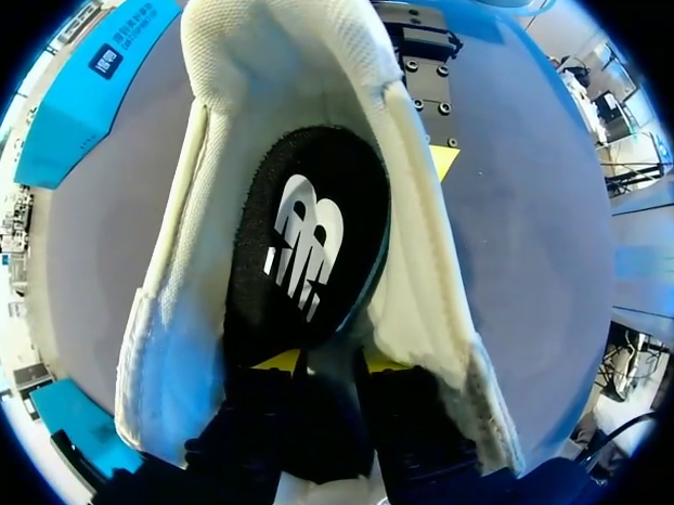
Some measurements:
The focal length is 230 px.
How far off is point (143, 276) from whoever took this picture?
Roughly 14.1 centimeters from the viewpoint.
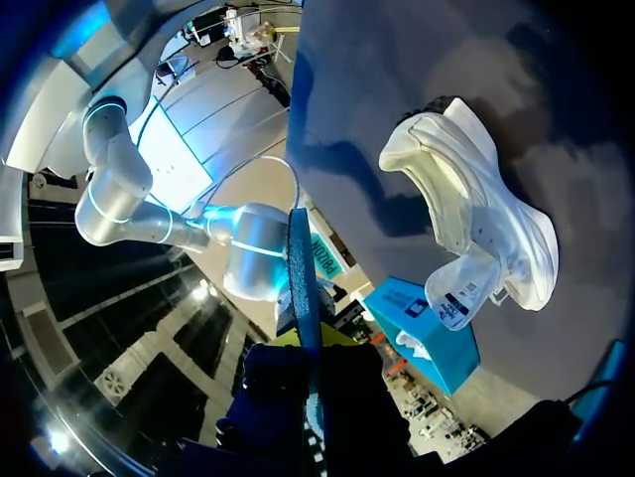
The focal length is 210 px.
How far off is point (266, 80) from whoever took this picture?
Roughly 192.5 centimeters from the viewpoint.
